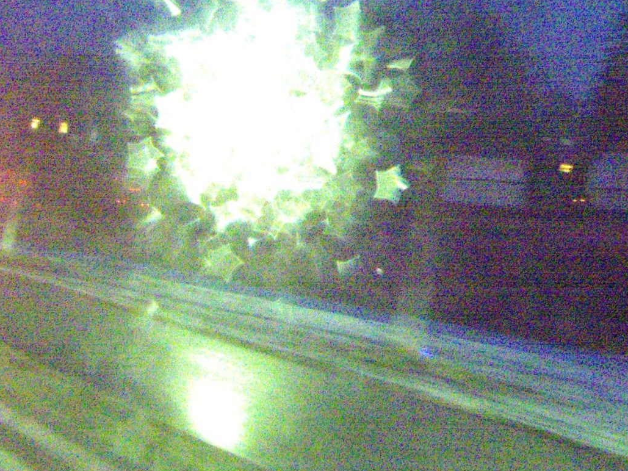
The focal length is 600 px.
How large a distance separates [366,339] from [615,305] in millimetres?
11265

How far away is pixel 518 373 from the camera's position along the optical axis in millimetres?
9427

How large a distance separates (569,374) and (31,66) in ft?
43.4

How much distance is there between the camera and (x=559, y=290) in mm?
18836

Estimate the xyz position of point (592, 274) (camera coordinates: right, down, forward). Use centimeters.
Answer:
(871, 116, 1860)

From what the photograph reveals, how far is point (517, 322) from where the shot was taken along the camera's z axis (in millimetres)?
19095

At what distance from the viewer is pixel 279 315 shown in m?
12.3

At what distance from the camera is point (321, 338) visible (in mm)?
10099

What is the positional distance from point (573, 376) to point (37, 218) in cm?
2322

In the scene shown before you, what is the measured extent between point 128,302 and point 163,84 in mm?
44274

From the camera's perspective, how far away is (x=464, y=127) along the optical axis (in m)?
8.16

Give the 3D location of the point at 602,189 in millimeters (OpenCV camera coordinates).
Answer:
(10723, -1634, 22008)

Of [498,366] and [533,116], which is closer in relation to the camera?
[533,116]

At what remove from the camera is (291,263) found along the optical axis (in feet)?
72.6

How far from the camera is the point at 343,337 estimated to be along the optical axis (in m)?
10.4

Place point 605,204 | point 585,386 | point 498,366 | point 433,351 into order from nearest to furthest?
point 585,386 < point 498,366 < point 433,351 < point 605,204

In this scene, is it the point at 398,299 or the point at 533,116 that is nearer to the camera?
the point at 533,116

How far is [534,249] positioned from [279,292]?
8.35m

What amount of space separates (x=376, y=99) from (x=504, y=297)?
12966 mm

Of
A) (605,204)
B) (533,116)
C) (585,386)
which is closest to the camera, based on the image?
(533,116)

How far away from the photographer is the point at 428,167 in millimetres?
8367

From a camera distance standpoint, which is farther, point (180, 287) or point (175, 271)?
point (175, 271)

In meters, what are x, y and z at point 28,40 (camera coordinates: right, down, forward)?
(-6.57, -4.33, 14.09)
